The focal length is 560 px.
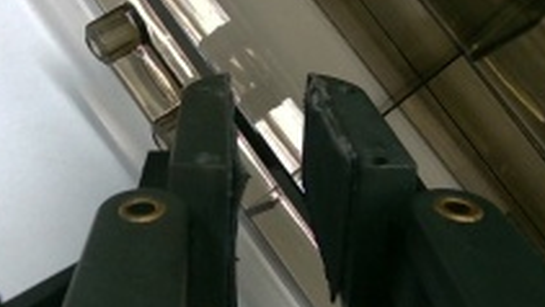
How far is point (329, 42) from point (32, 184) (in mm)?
85

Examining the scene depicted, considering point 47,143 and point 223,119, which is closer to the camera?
point 223,119

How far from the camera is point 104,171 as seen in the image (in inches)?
4.84

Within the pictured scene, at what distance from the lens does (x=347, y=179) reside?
7.6 centimetres

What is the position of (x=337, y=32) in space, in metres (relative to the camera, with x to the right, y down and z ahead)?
(0.018, -0.034, 0.157)

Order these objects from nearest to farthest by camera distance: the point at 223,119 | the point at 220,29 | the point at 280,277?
the point at 223,119, the point at 280,277, the point at 220,29

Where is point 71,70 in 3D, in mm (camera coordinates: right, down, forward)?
(-47, -19, 125)

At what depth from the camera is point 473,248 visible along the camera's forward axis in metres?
0.065

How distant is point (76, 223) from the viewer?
118mm

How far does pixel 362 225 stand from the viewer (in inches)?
3.02

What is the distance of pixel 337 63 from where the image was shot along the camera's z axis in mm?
152

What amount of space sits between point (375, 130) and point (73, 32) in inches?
3.18

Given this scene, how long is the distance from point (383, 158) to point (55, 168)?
0.245 ft

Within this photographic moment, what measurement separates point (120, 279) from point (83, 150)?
2.80 inches

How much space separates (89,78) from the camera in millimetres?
125

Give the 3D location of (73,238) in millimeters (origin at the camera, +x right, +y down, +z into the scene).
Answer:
(-42, 18, 117)

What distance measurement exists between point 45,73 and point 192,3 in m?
0.040

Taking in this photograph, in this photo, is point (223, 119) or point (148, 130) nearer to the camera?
point (223, 119)

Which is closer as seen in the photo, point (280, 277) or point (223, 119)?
point (223, 119)

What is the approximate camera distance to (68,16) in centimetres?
12.8

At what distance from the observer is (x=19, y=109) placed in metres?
0.119

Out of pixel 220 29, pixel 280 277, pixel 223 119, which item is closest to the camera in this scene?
pixel 223 119
